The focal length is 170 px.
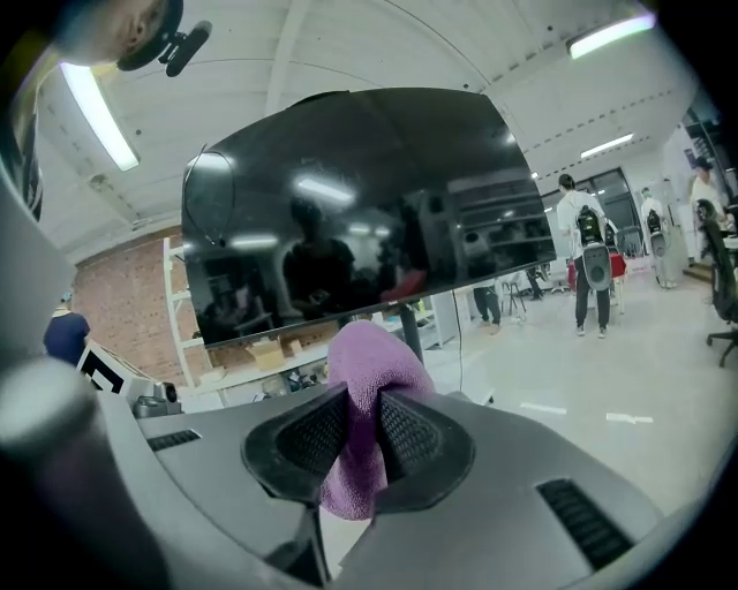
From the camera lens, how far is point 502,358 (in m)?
1.647

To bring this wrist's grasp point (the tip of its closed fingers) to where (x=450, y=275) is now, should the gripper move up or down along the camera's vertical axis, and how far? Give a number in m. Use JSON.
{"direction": "up", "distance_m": 0.110}

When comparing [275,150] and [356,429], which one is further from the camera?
[275,150]

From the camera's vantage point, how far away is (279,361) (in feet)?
4.775

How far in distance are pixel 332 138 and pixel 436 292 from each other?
54.5cm

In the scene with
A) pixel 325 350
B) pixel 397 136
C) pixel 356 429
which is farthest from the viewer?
pixel 325 350

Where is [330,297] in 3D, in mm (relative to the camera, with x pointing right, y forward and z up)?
(-92, 446, -2)

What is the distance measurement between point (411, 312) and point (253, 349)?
1423mm

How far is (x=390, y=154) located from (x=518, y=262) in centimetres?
49.5

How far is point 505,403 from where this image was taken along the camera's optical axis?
39.47 inches

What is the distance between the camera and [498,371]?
1452 millimetres

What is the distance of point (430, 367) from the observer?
4.155 feet

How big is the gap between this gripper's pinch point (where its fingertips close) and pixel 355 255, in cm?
37.1

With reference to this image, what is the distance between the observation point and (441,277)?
0.438 m

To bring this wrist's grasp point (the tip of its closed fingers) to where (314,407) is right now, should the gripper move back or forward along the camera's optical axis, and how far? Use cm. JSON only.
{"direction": "back", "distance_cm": 3.3}

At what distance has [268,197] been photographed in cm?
43.1

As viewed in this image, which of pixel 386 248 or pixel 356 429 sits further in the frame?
pixel 386 248

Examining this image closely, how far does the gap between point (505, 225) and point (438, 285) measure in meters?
0.295

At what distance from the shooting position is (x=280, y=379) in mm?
1632

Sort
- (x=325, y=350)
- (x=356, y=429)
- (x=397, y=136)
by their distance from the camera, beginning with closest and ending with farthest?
(x=356, y=429) → (x=397, y=136) → (x=325, y=350)

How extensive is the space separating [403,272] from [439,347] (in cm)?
238.6

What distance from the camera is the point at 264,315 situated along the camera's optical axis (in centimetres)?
45.0

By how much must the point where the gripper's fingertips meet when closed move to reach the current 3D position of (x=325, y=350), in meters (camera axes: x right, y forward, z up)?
(-0.403, 1.615, -0.496)

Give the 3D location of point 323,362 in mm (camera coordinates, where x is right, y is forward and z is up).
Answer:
(-576, 2261, -887)

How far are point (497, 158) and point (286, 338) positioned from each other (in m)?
2.450

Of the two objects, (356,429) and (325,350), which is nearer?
(356,429)

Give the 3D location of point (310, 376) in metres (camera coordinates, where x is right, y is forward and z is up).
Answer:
(-0.695, 2.047, -1.000)
